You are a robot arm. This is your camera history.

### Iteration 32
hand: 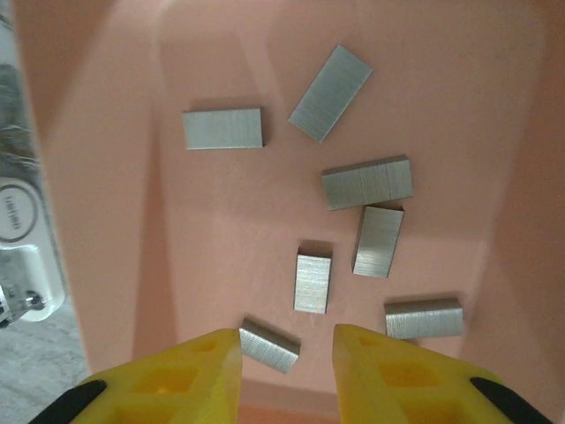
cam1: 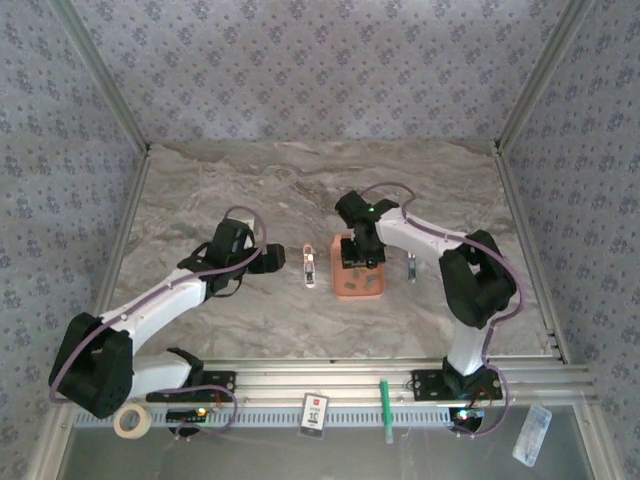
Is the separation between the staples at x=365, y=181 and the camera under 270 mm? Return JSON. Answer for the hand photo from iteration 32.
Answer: {"result": true}
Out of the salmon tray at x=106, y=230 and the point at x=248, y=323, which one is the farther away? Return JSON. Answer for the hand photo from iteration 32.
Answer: {"result": "point at x=248, y=323"}

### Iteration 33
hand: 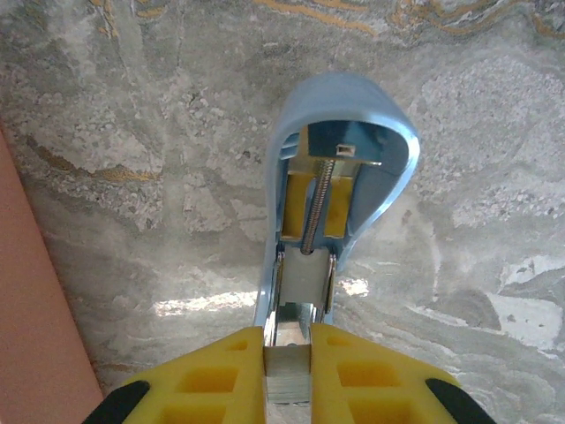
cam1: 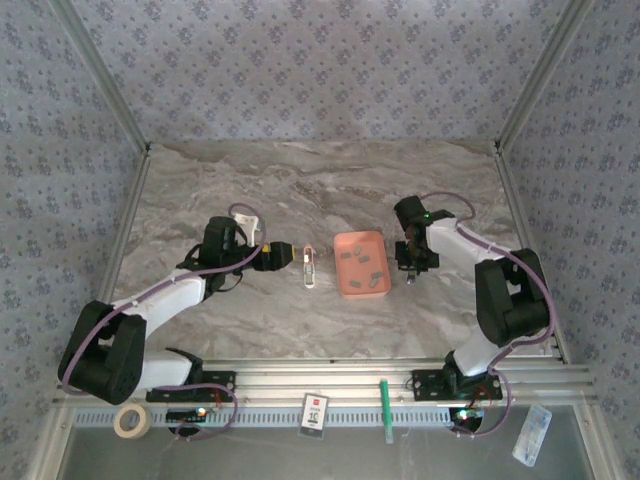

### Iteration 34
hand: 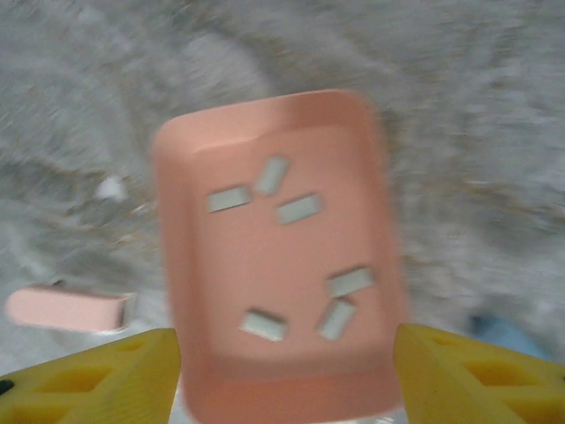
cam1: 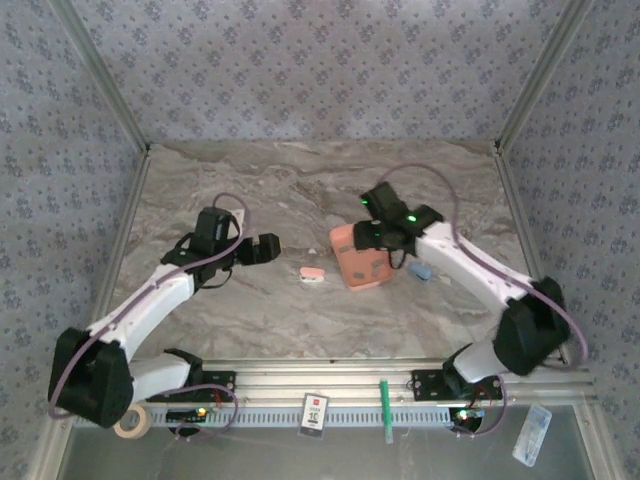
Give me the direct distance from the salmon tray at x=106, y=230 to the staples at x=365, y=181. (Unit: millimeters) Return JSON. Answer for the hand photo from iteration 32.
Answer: {"result_mm": 80}
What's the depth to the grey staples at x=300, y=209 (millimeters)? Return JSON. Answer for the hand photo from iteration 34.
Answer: {"result_mm": 230}
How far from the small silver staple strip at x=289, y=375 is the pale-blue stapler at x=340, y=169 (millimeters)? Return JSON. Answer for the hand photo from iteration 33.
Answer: {"result_mm": 52}
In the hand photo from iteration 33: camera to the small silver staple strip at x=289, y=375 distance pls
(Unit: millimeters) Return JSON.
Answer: {"result_mm": 83}
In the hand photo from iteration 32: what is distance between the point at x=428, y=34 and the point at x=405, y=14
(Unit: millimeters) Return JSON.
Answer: {"result_mm": 9}
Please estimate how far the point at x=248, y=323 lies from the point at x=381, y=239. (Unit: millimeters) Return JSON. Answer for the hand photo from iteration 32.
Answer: {"result_mm": 64}
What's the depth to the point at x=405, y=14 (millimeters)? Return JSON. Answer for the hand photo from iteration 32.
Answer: {"result_mm": 95}
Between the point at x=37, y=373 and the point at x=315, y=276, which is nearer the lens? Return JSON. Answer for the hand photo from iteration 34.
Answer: {"result": "point at x=37, y=373"}
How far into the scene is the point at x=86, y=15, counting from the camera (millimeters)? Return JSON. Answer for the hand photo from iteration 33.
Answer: {"result_mm": 94}
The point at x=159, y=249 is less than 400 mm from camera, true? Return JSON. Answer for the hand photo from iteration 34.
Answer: {"result": true}
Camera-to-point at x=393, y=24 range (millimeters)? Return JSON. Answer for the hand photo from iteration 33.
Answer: {"result_mm": 98}
